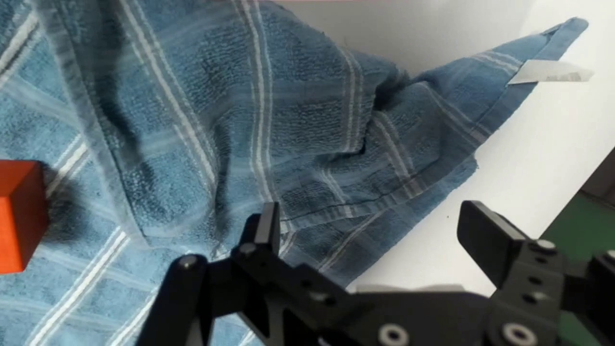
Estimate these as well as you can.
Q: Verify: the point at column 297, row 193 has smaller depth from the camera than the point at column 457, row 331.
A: No
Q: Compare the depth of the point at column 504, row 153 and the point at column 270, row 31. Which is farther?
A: The point at column 504, row 153
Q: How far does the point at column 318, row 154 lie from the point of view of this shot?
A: 23.0 centimeters
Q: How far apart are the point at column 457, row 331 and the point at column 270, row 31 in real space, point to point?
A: 16.5 centimeters
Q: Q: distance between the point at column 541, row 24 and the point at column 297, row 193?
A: 25.8 centimeters
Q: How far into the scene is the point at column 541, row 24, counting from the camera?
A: 28.7 centimeters
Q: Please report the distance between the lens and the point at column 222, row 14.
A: 17.4 centimeters
